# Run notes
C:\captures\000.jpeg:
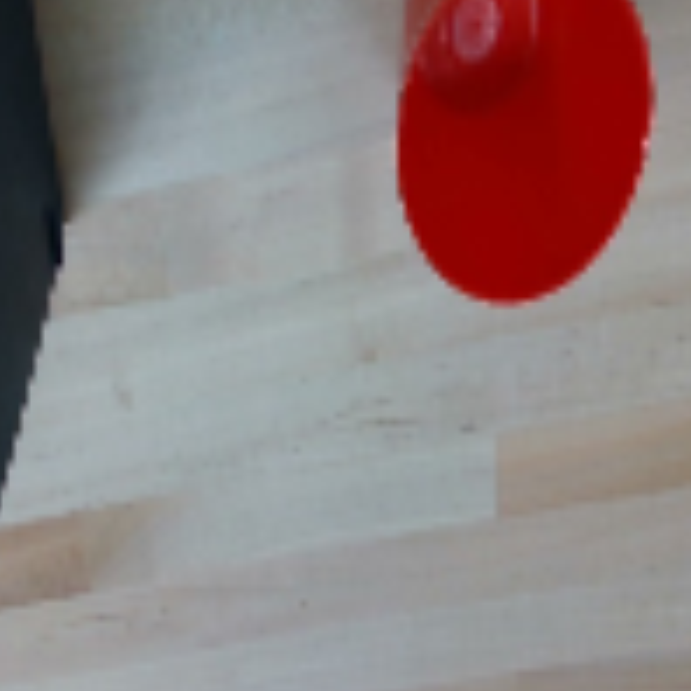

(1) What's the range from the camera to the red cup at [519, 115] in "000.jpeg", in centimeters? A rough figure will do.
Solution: 31cm.
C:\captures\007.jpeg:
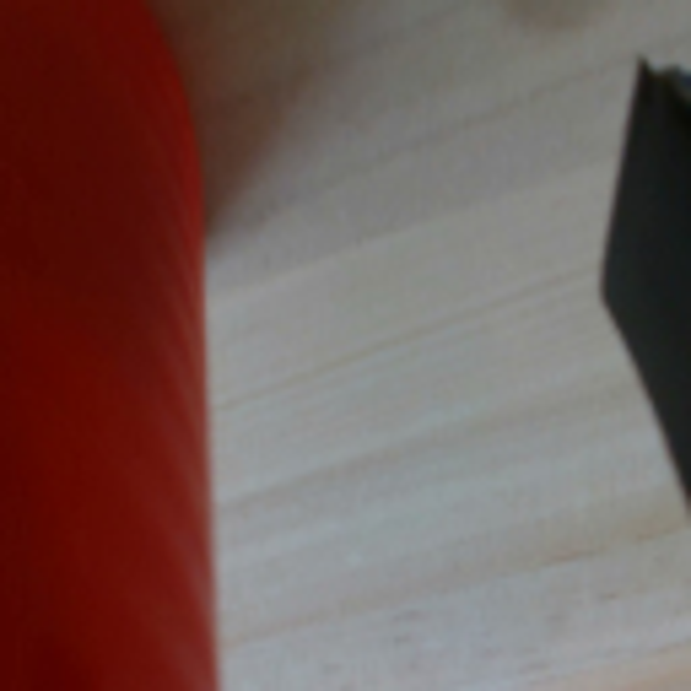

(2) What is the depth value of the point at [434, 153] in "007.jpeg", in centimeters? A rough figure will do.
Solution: 10cm.
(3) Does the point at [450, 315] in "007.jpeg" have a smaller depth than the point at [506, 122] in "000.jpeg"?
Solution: Yes.
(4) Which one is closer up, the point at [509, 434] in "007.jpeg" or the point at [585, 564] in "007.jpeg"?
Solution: The point at [509, 434] in "007.jpeg".
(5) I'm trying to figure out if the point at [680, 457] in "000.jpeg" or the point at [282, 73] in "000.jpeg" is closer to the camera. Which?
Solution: The point at [282, 73] in "000.jpeg".
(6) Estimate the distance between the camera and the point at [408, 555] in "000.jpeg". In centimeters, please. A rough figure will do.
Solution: 42cm.
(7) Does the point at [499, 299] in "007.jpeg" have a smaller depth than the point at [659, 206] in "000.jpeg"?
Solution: Yes.
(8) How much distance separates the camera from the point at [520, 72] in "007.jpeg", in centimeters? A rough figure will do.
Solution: 9cm.
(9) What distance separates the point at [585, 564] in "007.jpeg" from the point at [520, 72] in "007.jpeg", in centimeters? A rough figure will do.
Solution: 9cm.
